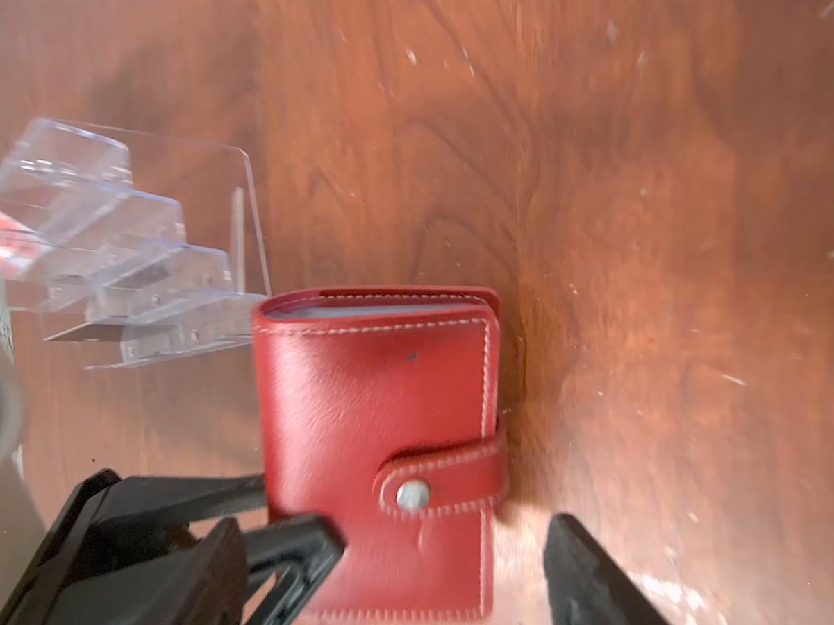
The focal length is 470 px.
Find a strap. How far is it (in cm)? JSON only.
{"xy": [456, 478], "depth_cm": 13.7}
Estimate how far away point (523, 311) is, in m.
0.18
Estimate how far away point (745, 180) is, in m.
0.13
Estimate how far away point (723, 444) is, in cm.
14.0
